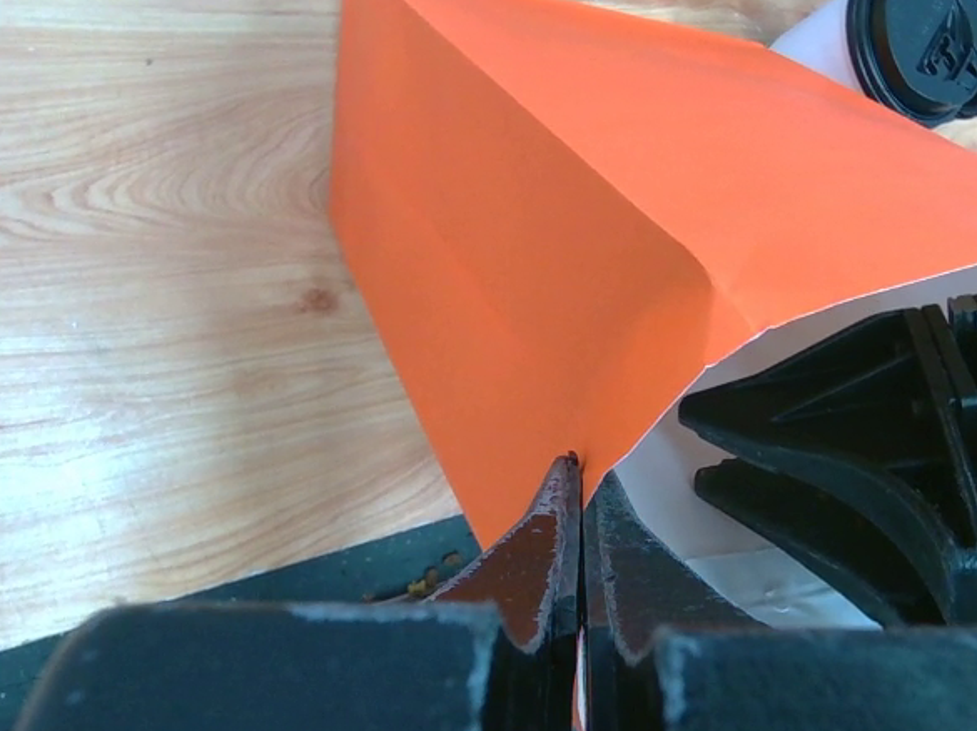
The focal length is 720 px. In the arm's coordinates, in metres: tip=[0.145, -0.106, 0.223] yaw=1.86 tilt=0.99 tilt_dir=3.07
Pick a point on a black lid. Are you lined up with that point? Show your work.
Black lid: at (937, 29)
Spot straight below the gripper: (357, 422)
Error right in the image ≈ 0.259 m
Error up in the image ≈ 0.206 m
Image right, in the arm's axes = (cos(yaw), sin(yaw)) = (cos(1.86), sin(1.86)) = (-0.285, 0.958)
Image up, in the arm's axes = (-sin(yaw), cos(yaw)) = (-0.958, -0.285)
Move = error right × image right + error up × image up = 0.259 × (-0.285, 0.958) + 0.206 × (-0.958, -0.285) = (-0.271, 0.189) m
New position = tip + move = (0.145, -0.106) + (-0.271, 0.189) = (-0.126, 0.083) m
Distance to move = √((-0.271)² + 0.189²) = 0.330 m
Lined up (within 0.02 m)? 0.330 ≥ 0.02, so no
